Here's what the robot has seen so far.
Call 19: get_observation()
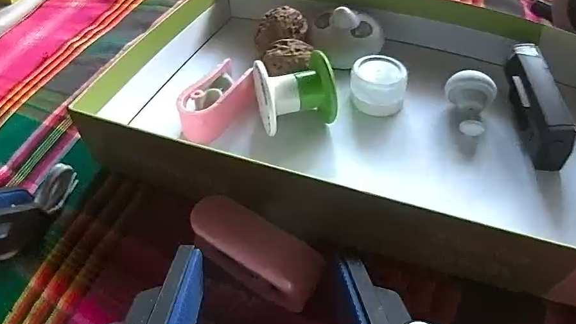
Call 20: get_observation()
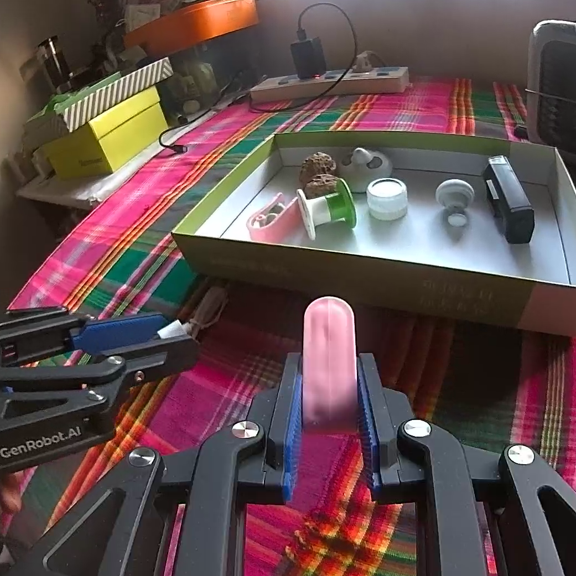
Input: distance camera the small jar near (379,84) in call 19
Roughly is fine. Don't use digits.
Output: Seventeen centimetres.
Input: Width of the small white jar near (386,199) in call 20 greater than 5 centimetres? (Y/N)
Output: N.
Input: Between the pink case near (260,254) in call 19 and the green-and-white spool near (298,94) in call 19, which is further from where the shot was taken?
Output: The green-and-white spool.
